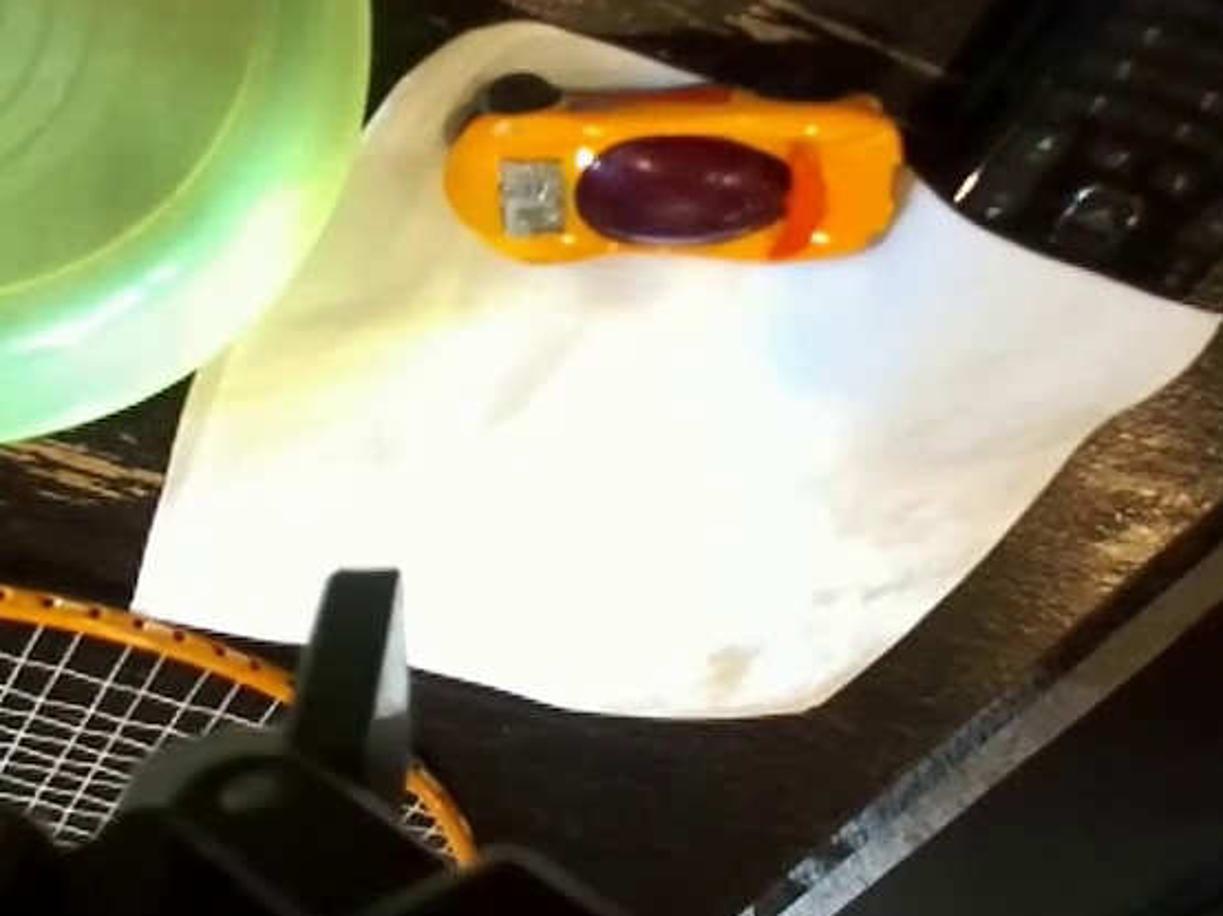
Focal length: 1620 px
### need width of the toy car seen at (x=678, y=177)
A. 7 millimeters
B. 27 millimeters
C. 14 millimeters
B. 27 millimeters

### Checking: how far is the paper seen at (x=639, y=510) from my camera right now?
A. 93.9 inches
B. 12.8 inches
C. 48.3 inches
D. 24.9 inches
B. 12.8 inches

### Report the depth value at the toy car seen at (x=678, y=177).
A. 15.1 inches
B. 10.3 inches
B. 10.3 inches

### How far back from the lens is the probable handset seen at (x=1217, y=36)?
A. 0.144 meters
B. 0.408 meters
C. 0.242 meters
C. 0.242 meters

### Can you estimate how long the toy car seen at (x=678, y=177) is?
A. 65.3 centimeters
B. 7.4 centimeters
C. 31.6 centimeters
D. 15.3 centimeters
B. 7.4 centimeters

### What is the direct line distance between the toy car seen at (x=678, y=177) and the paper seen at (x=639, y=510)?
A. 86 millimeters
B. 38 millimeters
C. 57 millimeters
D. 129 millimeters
A. 86 millimeters

